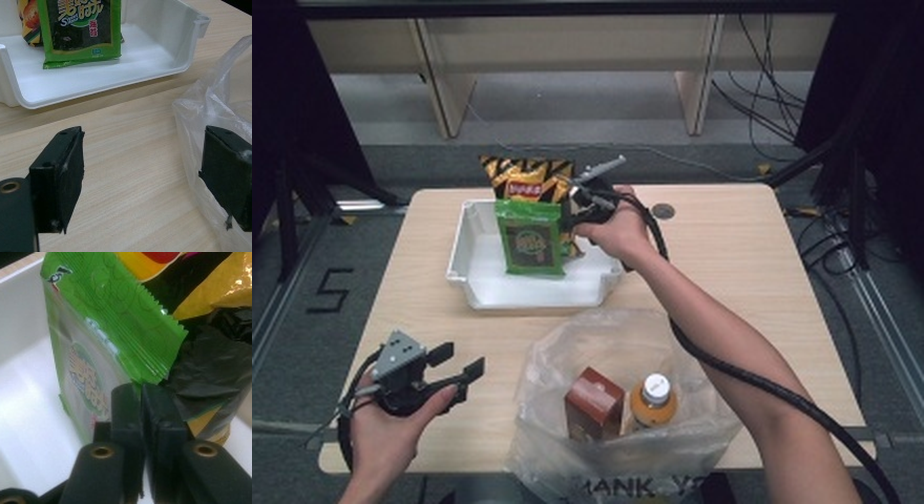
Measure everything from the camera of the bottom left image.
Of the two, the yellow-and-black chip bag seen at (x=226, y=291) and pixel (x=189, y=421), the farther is pixel (x=189, y=421).
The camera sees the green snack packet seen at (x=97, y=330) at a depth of 126 mm.
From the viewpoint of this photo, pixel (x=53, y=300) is 166 mm away.
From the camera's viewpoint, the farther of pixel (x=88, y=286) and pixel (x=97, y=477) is pixel (x=88, y=286).
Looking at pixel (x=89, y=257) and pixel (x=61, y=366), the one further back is pixel (x=61, y=366).
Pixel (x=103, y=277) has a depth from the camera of 128 mm.
